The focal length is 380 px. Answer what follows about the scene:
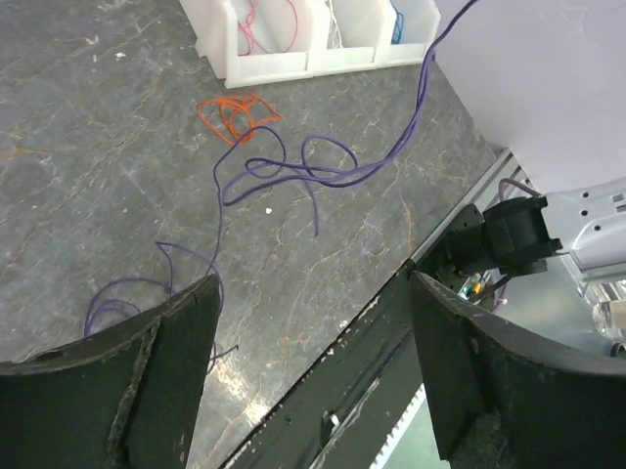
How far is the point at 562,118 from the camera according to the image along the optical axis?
0.636 metres

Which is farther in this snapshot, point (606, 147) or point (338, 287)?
point (606, 147)

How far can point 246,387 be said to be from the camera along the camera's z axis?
339 mm

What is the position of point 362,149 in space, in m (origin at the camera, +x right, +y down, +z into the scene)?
(0.057, -0.114, 0.504)

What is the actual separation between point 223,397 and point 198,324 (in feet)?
0.777

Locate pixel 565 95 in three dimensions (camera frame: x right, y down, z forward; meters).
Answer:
(0.399, -0.227, 0.614)

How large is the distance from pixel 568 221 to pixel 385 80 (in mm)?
325

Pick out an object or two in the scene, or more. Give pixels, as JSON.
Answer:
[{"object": "orange cable", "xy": [236, 116]}]

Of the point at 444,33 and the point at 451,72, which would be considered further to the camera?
the point at 451,72

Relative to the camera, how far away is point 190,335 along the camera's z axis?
113 mm

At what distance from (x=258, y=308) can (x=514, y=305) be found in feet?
1.398

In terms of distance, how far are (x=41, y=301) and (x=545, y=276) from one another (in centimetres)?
71.1

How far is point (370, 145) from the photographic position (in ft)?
1.687

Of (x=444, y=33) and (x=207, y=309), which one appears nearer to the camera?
(x=207, y=309)

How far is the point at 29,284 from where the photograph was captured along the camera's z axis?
0.902 feet

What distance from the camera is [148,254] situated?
1.065 feet

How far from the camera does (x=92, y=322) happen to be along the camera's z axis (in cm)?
29.0

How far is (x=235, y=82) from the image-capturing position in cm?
38.4
